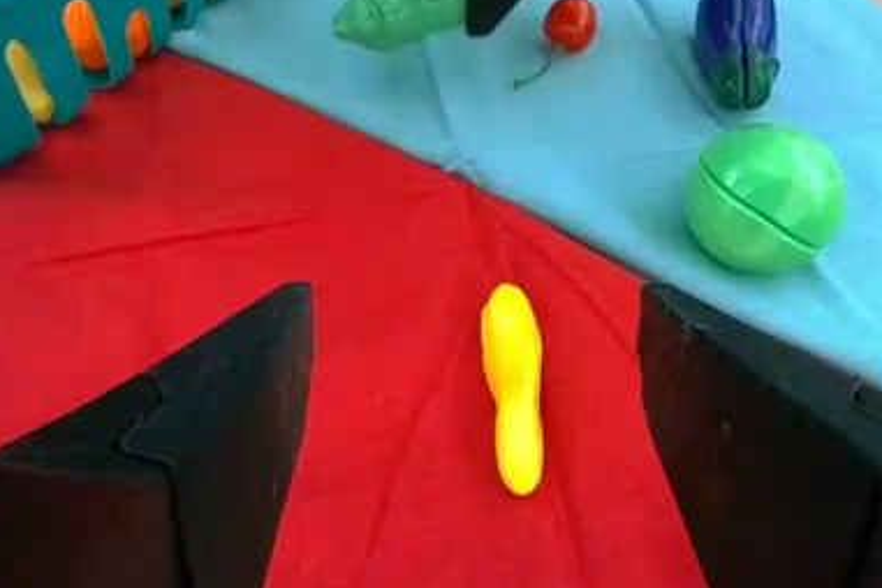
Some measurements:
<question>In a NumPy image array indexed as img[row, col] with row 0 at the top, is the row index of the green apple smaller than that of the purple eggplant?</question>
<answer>No.</answer>
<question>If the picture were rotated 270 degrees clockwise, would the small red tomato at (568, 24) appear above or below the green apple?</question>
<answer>Below.</answer>
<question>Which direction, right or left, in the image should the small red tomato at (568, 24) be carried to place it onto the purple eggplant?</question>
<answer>Right.</answer>
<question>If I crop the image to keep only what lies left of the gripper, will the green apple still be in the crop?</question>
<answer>No.</answer>
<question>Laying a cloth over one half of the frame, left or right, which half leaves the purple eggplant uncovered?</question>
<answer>Left.</answer>
